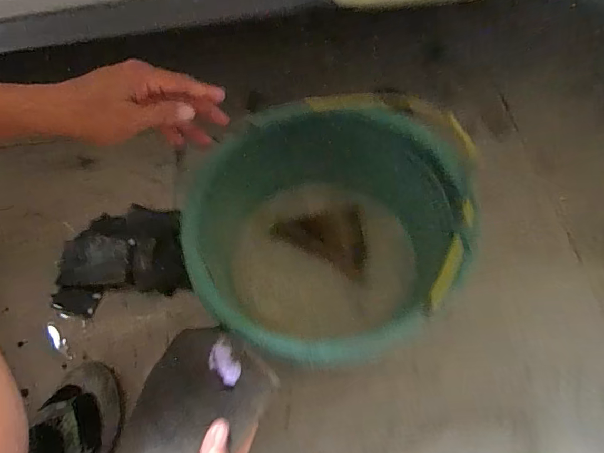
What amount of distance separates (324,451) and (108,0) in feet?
1.97

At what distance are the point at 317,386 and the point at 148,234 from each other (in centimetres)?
33.2

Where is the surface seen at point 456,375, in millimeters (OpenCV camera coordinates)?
(195, 189, 537)

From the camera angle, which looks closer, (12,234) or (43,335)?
(43,335)

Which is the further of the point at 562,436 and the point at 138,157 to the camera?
the point at 138,157

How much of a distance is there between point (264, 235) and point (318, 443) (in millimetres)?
266

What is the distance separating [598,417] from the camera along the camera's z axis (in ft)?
1.66

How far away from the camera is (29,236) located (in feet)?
2.03

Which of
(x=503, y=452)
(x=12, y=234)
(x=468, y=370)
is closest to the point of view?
(x=503, y=452)

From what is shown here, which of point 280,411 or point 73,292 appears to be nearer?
point 280,411

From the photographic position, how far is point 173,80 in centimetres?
34.3

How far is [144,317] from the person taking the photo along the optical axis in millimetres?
561

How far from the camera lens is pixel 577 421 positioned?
501 millimetres

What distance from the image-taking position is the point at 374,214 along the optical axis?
0.52 m

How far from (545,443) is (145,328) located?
0.51 meters

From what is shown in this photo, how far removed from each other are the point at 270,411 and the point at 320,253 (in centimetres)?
20.9

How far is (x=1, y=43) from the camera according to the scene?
0.50 metres

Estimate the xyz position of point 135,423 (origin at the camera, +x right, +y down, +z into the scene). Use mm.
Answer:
(-204, 241, 484)

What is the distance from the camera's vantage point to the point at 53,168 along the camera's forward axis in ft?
2.17

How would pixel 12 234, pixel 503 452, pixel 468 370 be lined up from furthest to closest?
pixel 12 234, pixel 468 370, pixel 503 452

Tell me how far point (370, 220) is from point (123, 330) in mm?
370

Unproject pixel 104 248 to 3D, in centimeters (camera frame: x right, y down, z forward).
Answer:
(-30.2, 3.4, 60.0)

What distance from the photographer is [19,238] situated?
0.61 metres
